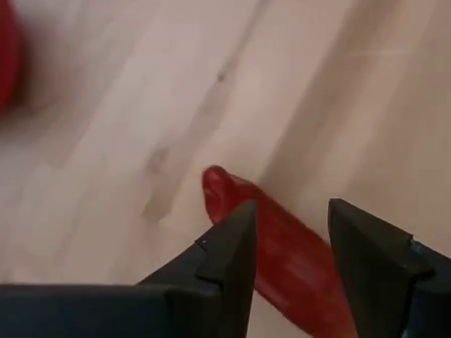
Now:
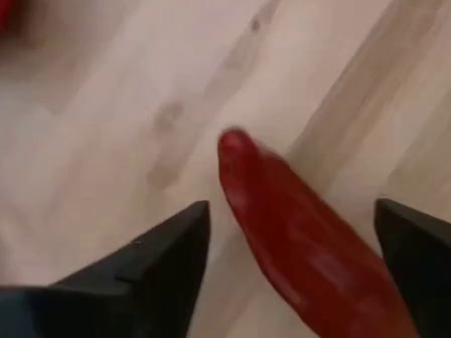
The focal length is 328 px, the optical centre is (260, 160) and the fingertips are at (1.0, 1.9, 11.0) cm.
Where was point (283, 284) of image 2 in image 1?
[267, 289]
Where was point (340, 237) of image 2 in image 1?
[309, 243]
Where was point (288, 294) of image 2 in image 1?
[272, 296]
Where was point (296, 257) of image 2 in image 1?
[274, 265]
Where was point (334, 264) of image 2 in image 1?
[306, 266]
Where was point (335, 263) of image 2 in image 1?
[307, 265]
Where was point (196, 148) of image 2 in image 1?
[182, 186]
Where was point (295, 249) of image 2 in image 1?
[273, 259]
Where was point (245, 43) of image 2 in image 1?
[214, 93]
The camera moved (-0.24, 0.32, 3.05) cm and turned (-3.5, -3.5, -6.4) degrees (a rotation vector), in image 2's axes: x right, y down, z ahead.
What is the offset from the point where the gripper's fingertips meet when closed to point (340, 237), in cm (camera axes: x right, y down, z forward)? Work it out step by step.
Match in image 1: (309, 243)
Lens distortion: small
Corrected for the turn = (309, 243) rotated by (3.5, 3.5, 6.4) degrees = (320, 229)
Shift in x = 320 - 340 = -20 px
Pixels from centre = 320 - 260 = 60 px
Depth = (focal length · move right - pixels from centre · move ahead) / shift = (328 · (-0.24) - 60 · 3.05) / (-20) = (-78.72 - 183) / (-20) = -261.72 / (-20) = 13.1 cm
Right of the camera = (x - centre x) · depth / focal length = (340 - 260) · 13.1 / 328 = 3.2 cm
Down from the camera = (y - centre y) · depth / focal length = (237 - 160) · 13.1 / 328 = 3.1 cm
From the fingertips = (right, down, depth) - fingertips = (3.2, 3.1, 13.1) - (1.0, 1.9, 11.0) = (2.2, 1.2, 2.1) cm
If I closed now, would that point be between the fingertips? no
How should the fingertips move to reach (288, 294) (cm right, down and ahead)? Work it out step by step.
Match in image 1: (272, 296)
Lens distortion: small
Corrected for the turn = (272, 296) rotated by (3.5, 3.5, 6.4) degrees = (278, 275)
Shift in y = 275 - 294 = -19 px
Pixels from centre = 275 - 160 = 115 px
Depth = (focal length · move down - pixels from centre · move ahead) / shift = (328 · 0.32 - 115 · 3.05) / (-19) = (104.96 - 350.75) / (-19) = -245.79 / (-19) = 12.9 cm
Right of the camera = (x - centre x) · depth / focal length = (288 - 260) · 12.9 / 328 = 1.1 cm
Down from the camera = (y - centre y) · depth / focal length = (294 - 160) · 12.9 / 328 = 5.3 cm
From the fingertips = (right, down, depth) - fingertips = (1.1, 5.3, 12.9) - (1.0, 1.9, 11.0) = (0.1, 3.4, 1.9) cm
If I closed now, would that point be between the fingertips? no
